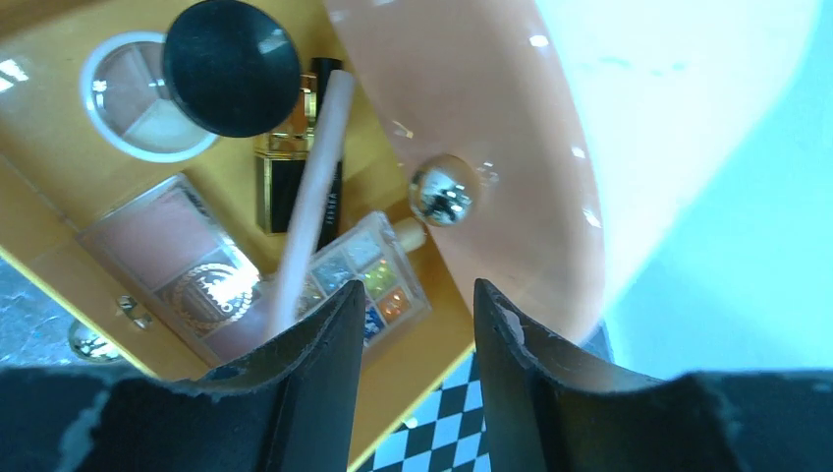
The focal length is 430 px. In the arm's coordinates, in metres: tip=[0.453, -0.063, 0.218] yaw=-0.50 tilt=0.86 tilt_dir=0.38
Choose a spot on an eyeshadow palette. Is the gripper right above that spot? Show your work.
Eyeshadow palette: at (362, 258)
Where the gripper would land: (326, 244)
Offset right in the image: about 0.020 m
Offset up in the image: about -0.011 m
Image right, in the arm's axes = (cos(yaw), sin(yaw)) = (cos(-0.50), sin(-0.50)) = (0.878, -0.479)
Image up, in the arm's axes = (-sin(yaw), cos(yaw)) = (0.479, 0.878)
Move = offset right * image right + offset up * image up = 0.020 * (0.878, -0.479) + (-0.011) * (0.479, 0.878) = (0.012, -0.019) m
New position = tip + move = (0.453, -0.063) + (0.012, -0.019) = (0.465, -0.082) m
Length of the move = sqrt(0.012^2 + (-0.019)^2) = 0.022 m
Lined up (within 0.02 m)? 0.022 >= 0.02, so no
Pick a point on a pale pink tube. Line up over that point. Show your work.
Pale pink tube: at (325, 152)
Where the gripper would land: (326, 244)
Offset right in the image: about 0.002 m
Offset up in the image: about 0.044 m
Image right, in the arm's axes = (cos(yaw), sin(yaw)) = (cos(-0.50), sin(-0.50)) = (0.878, -0.479)
Image up, in the arm's axes = (-sin(yaw), cos(yaw)) = (0.479, 0.878)
Move = offset right * image right + offset up * image up = 0.002 * (0.878, -0.479) + 0.044 * (0.479, 0.878) = (0.023, 0.038) m
New position = tip + move = (0.453, -0.063) + (0.023, 0.038) = (0.476, -0.025) m
Length of the move = sqrt(0.023^2 + 0.038^2) = 0.044 m
Lined up before the move (within 0.02 m)? 0.044 >= 0.02, so no
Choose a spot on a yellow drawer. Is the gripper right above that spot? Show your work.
Yellow drawer: at (71, 179)
Where the gripper would land: (326, 244)
Offset right in the image: about -0.094 m
Offset up in the image: about 0.036 m
Image right, in the arm's axes = (cos(yaw), sin(yaw)) = (cos(-0.50), sin(-0.50)) = (0.878, -0.479)
Image up, in the arm's axes = (-sin(yaw), cos(yaw)) = (0.479, 0.878)
Move = offset right * image right + offset up * image up = -0.094 * (0.878, -0.479) + 0.036 * (0.479, 0.878) = (-0.065, 0.077) m
New position = tip + move = (0.453, -0.063) + (-0.065, 0.077) = (0.388, 0.014) m
Length of the move = sqrt((-0.065)^2 + 0.077^2) = 0.101 m
Lined up (within 0.02 m)? 0.101 >= 0.02, so no
